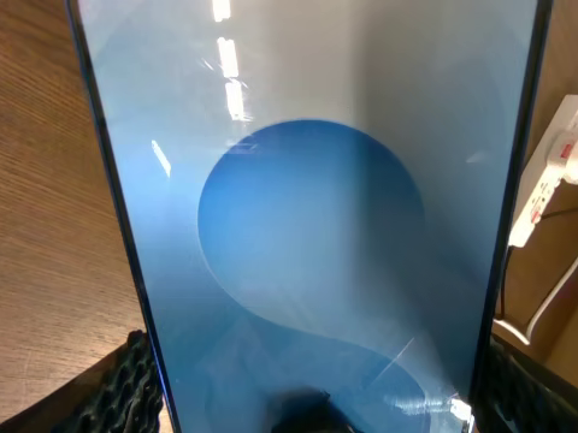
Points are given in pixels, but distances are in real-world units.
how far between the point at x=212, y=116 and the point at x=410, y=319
~59 millimeters
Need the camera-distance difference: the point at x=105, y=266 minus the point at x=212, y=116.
~184 millimeters
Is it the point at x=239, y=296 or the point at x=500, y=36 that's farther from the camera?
the point at x=239, y=296
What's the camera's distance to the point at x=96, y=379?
~72 millimeters
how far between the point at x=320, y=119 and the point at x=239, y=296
~42 millimeters
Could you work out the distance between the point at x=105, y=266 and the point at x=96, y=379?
~206 millimeters
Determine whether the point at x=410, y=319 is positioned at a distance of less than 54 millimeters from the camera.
no
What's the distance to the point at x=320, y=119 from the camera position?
~74 millimeters
